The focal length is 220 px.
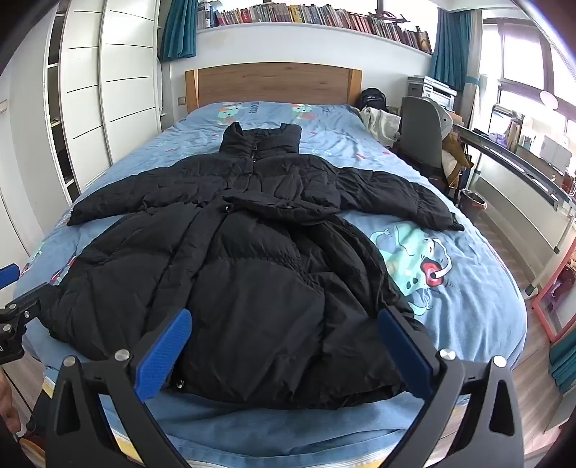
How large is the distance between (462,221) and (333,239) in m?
0.479

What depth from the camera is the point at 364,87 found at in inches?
61.29

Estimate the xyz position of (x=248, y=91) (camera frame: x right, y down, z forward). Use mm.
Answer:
(-321, -1336, 1600)

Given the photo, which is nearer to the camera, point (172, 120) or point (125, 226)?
point (125, 226)

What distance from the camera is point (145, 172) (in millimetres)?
575

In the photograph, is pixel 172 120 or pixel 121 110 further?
pixel 172 120

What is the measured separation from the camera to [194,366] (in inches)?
7.32

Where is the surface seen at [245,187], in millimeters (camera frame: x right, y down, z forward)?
(-91, -129, 498)

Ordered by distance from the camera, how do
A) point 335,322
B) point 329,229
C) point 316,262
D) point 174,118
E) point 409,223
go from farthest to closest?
1. point 174,118
2. point 409,223
3. point 329,229
4. point 316,262
5. point 335,322

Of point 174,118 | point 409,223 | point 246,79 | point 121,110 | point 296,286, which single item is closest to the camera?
point 296,286

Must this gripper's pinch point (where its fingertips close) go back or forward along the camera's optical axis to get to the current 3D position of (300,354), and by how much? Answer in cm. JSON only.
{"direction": "forward", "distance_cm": 7.4}

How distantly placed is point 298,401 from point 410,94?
234.5cm

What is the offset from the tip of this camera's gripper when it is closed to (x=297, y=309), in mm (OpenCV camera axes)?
(13, 38, 109)

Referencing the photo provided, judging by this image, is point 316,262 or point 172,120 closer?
point 316,262

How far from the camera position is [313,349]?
0.210 metres

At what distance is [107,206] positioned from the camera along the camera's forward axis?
45.0 centimetres

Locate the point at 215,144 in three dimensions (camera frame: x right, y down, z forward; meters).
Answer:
(-0.306, -0.433, 0.878)

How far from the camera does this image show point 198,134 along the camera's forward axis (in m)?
1.112

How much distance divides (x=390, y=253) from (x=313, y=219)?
169mm

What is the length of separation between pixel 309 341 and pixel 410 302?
7.81 inches

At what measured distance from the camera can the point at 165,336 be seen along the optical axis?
0.080 metres

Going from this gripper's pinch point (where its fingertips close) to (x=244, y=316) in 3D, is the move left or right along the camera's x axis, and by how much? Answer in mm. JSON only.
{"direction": "left", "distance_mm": 43}

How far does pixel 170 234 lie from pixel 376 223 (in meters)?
0.402

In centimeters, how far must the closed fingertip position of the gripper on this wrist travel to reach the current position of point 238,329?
10.8

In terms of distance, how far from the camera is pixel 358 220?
17.89 inches

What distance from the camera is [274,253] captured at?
0.299 metres

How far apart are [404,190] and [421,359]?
1.639 feet
